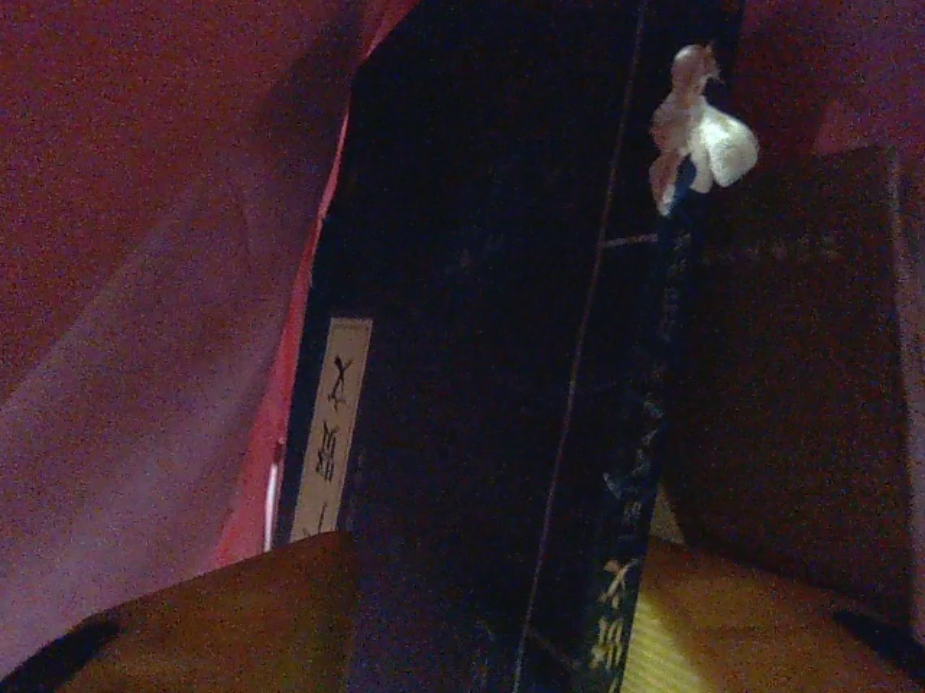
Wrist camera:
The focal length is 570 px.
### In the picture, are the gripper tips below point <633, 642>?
No.

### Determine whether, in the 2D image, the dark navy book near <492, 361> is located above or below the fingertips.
Above.

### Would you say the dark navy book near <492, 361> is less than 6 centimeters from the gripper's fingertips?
Yes.

